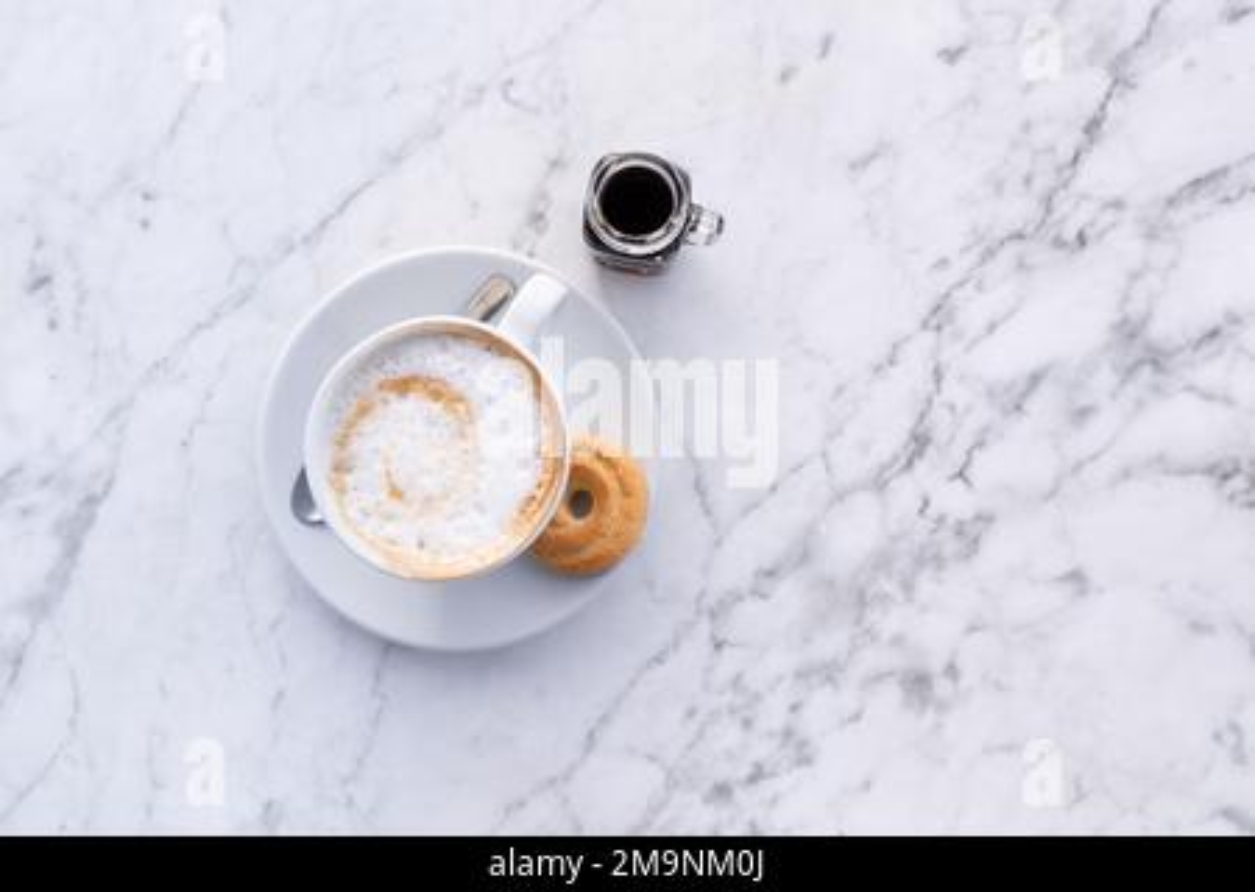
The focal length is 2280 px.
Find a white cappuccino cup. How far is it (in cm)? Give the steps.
Position in the image: (442, 441)
Opposite edges: (363, 558), (553, 280)
Apparent span = √((553 - 363)² + (558 - 280)²) = 337 px
True span ≈ 12.2 cm
Depth = focal length × true span / apparent span = 2280 × 12.2 / 337 = 82.5 cm
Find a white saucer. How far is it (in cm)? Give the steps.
Position in the image: (333, 561)
Opposite edges: (408, 255), (430, 648)
Apparent span = √((430 - 408)² + (648 - 255)²) = 394 px
True span ≈ 15.2 cm
Depth = focal length × true span / apparent span = 2280 × 15.2 / 394 = 88.0 cm
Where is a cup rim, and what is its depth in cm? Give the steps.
Position in the image: (322, 447)
Opposite edges: (302, 450), (570, 433)
Apparent span = √((570 - 302)² + (450 - 433)²) = 269 px
True span ≈ 9.6 cm
Depth = focal length × true span / apparent span = 2280 × 9.6 / 269 = 81.4 cm
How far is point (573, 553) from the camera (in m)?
0.875
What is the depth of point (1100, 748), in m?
0.922
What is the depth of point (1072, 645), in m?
0.919
